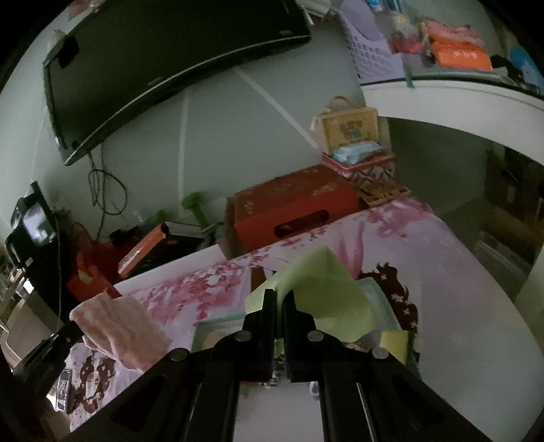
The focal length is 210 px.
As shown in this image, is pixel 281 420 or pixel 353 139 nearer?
pixel 281 420

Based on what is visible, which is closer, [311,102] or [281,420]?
[281,420]

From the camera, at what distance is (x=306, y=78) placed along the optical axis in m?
0.56

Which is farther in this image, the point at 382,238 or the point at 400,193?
the point at 400,193

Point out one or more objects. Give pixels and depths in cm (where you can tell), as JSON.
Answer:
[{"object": "teal tray", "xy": [377, 292], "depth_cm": 26.8}, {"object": "pale green cloth", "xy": [320, 299], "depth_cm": 13.6}, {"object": "yellow sponge", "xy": [394, 343]}]

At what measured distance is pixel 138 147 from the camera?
590 mm

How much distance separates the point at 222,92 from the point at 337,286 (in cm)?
70.0

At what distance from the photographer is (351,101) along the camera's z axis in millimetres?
570

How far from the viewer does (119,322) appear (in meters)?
0.15

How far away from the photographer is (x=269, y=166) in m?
0.71

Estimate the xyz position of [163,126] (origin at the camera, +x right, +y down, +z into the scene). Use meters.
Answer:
(-0.388, -0.394, 0.574)

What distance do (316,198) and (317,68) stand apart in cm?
48.8

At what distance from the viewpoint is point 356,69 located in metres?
0.50

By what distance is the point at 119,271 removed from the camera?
0.49 m

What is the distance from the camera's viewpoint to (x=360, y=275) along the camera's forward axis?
0.33 meters

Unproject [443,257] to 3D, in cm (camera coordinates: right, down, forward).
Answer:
(29.2, 3.0, 27.7)

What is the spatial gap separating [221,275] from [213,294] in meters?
0.05

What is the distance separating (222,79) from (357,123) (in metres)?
0.47
